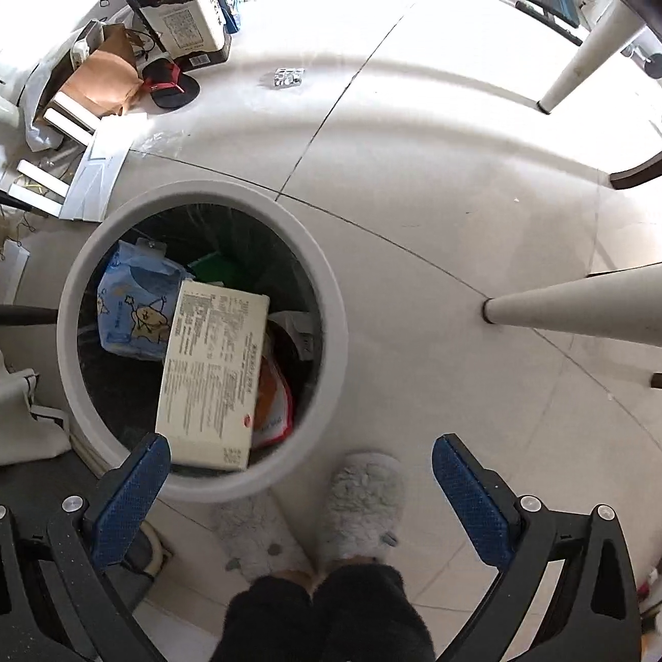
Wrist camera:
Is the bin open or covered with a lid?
Open, with no lid

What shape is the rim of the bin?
Round

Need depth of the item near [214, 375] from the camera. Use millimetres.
212 millimetres

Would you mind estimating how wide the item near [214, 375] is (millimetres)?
68 millimetres

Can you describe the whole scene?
The camera looks down at a pale tiled floor where a person in fuzzy grey slippers and dark trousers stands by a waste bin holding packaging. Two dark gripper jaws with blue pads show at the bottom. Assorted clutter lies at the upper left, and light-coloured furniture legs stand on the right.

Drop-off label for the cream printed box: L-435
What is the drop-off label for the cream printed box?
L-435

